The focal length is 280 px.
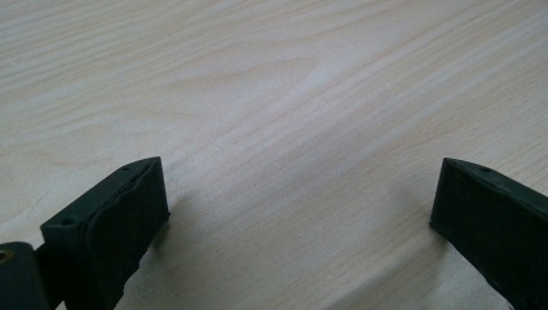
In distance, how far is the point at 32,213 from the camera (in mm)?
100

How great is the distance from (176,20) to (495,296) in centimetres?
17.2

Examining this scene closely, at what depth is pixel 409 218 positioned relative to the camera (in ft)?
0.330

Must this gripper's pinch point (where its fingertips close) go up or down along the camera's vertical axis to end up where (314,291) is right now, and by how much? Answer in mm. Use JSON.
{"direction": "down", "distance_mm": 37}

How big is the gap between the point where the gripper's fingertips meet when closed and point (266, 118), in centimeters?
2.7

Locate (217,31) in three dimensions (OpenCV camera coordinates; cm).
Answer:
(-2.8, -6.2, 13.9)

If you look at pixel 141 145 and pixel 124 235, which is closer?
pixel 124 235

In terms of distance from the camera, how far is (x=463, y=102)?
122 millimetres

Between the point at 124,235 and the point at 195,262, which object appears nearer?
the point at 124,235

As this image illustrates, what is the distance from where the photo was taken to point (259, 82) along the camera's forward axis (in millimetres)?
126

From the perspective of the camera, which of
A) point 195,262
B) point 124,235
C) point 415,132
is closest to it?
point 124,235

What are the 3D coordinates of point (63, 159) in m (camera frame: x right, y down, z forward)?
(-0.083, 0.002, 0.110)

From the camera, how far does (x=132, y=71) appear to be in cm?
12.8

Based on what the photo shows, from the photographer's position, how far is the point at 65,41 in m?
0.137

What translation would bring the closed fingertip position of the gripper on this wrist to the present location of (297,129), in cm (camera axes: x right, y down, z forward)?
(0.0, -1.8, 0.2)

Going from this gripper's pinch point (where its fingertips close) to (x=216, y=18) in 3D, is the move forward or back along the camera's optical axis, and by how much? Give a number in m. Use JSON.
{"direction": "forward", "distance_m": 0.030}

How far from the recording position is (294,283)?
0.300 feet

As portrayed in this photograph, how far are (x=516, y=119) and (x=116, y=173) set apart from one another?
0.153 meters

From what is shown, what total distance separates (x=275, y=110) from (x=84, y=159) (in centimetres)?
7.9

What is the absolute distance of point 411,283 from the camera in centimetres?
9.2

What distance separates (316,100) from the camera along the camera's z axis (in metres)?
0.122

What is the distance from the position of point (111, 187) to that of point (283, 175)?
5.9cm

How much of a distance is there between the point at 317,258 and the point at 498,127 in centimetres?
9.5

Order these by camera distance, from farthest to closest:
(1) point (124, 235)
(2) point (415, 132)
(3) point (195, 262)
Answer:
(2) point (415, 132) → (3) point (195, 262) → (1) point (124, 235)

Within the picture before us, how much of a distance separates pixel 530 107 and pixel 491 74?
21 mm

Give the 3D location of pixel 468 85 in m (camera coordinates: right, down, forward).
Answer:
(0.088, -0.031, 0.126)

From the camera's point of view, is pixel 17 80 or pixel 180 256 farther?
pixel 17 80
